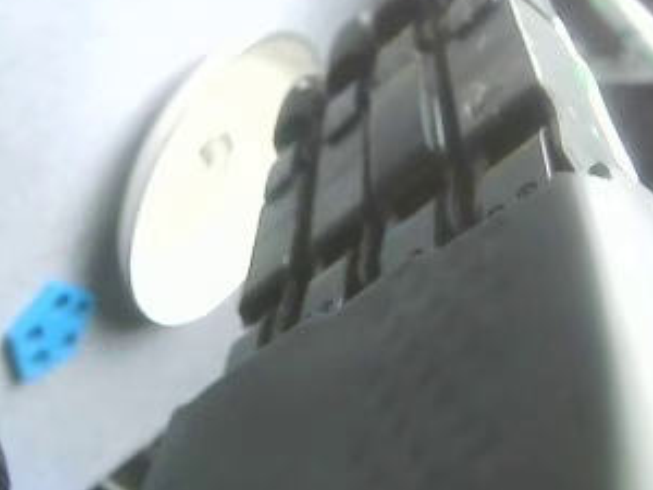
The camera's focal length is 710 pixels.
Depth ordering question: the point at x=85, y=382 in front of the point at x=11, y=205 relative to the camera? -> Nope
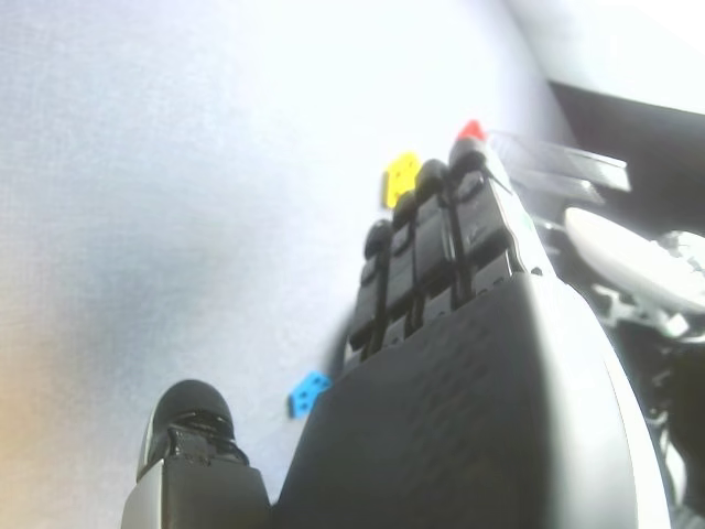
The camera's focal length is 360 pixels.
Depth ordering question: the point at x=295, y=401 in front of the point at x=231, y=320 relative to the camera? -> Nope
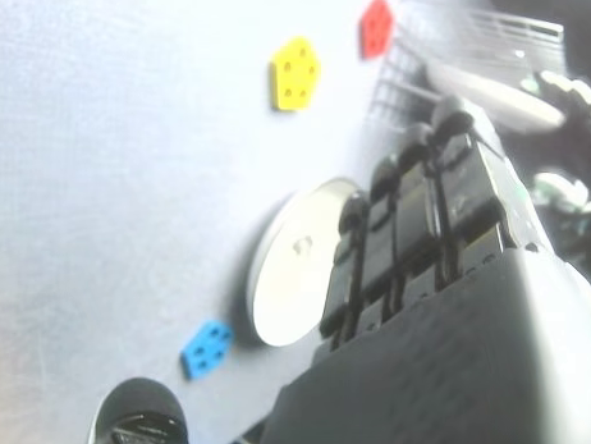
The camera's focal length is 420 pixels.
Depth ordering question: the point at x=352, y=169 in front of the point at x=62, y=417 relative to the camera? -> Nope
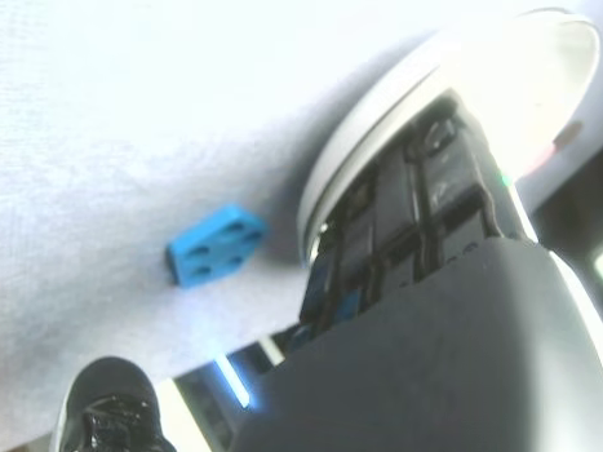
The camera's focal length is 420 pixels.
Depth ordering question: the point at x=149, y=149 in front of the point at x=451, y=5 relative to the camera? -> Yep
